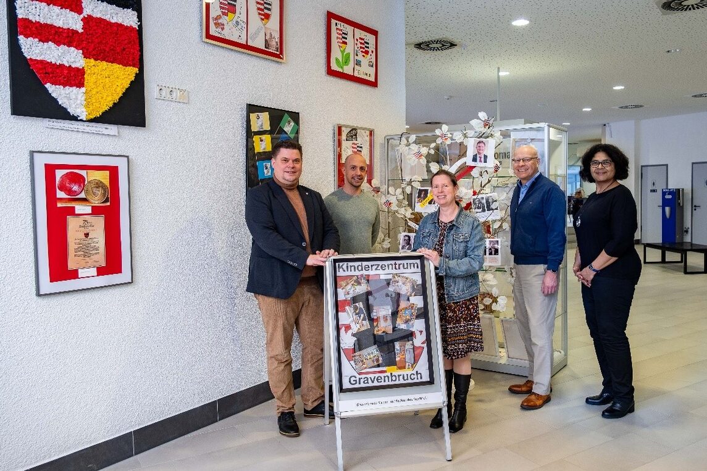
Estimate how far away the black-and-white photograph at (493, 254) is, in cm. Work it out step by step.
Edges: (492, 238), (492, 266)
Real size ≈ 19.6 cm
Size in the image = 266 - 238 = 28 px
Focal length ≈ 560 px
Distance from the camera = focal length × real size / size in the image = 560 × 19.6 / 28 = 392.0 cm
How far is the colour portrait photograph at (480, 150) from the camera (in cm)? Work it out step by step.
Edges: (481, 138), (481, 166)
Real size ≈ 19.8 cm
Size in the image = 166 - 138 = 28 px
Distance from the camera = focal length × real size / size in the image = 560 × 19.8 / 28 = 396.0 cm
